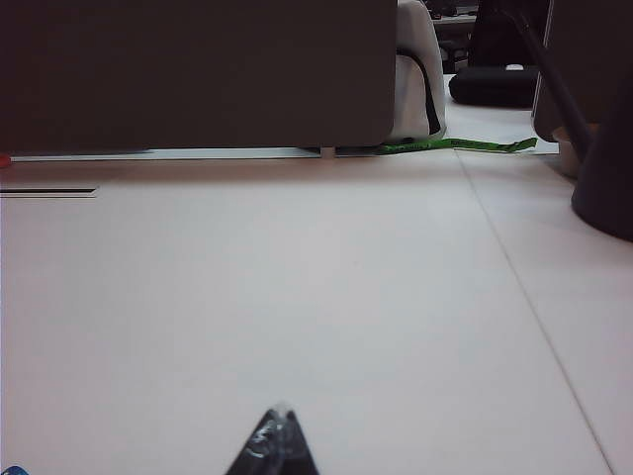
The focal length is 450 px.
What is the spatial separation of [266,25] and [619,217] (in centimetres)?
49.8

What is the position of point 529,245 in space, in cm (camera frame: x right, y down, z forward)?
(21.0, 1.0, 45.6)

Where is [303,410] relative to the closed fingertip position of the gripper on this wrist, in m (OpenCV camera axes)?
(-0.003, 0.074, 0.192)

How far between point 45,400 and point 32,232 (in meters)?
0.302

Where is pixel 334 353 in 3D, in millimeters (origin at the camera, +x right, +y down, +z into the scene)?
(9, 87, 332)

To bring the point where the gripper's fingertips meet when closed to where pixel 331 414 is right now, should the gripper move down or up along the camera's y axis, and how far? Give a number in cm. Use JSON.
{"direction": "down", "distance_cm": 7.5}

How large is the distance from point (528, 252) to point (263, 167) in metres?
0.409

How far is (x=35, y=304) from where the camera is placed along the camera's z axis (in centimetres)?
40.4

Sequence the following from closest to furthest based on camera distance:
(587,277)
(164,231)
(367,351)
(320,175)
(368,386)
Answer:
(368,386) < (367,351) < (587,277) < (164,231) < (320,175)

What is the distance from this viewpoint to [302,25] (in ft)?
2.053

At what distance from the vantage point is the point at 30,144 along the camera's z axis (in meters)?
0.751

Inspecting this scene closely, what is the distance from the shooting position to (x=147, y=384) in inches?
12.35

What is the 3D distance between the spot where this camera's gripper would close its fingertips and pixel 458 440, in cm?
20.7

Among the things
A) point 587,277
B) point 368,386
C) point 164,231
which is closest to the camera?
point 368,386

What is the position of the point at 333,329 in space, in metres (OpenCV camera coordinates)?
(0.009, 0.074, 0.356)

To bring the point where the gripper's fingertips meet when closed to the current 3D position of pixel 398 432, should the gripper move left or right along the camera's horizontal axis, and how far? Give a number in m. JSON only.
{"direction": "right", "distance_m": 0.054}

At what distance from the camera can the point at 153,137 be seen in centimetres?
72.6

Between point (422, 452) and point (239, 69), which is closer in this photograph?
point (422, 452)

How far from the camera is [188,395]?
0.303 meters

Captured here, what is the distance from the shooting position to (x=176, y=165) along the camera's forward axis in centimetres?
73.0

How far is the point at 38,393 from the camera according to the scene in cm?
31.0

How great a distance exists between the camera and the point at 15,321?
38.4 centimetres

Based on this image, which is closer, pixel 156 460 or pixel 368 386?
pixel 156 460

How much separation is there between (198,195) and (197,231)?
110 mm

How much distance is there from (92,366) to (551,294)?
0.370 m

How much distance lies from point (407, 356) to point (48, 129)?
701 millimetres

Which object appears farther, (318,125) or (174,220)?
(318,125)
